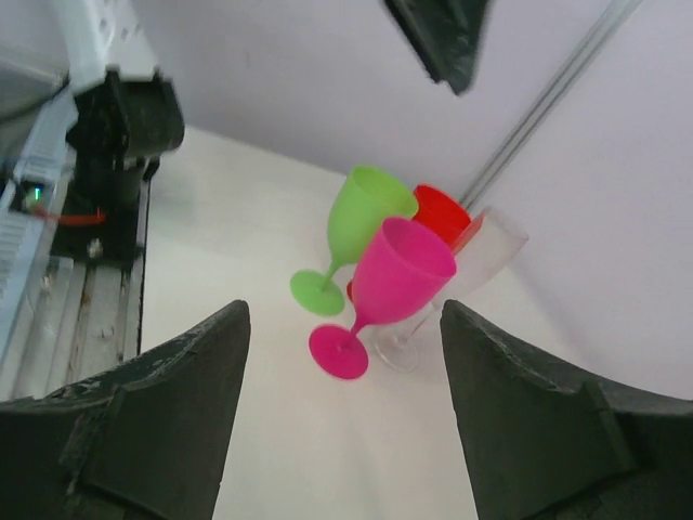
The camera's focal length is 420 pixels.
[request] I'm trying to figure out if the point at <357, 291> or the point at <157, 408> is closer to the camera. Which?
[reply] The point at <157, 408>.
[request] Need depth of the point at <325, 424> from the camera.
[reply] 40.0 centimetres.
[request] Estimate depth: the point at <627, 249>.
[reply] 73.3 centimetres.
[request] How far from the camera would you say the point at <272, 167> is?
[reply] 71.2 centimetres.
[request] What is the true 3D distance from the point at <403, 358> to the point at <627, 249>?
[reply] 49.0 centimetres.
[request] Check which of the point at <403, 358> and the point at <191, 477> is farther from the camera.
[reply] The point at <403, 358>.
[request] If I drew a straight line from the point at <325, 424> to the point at <272, 167>, how long would it be?
[reply] 45.4 centimetres.
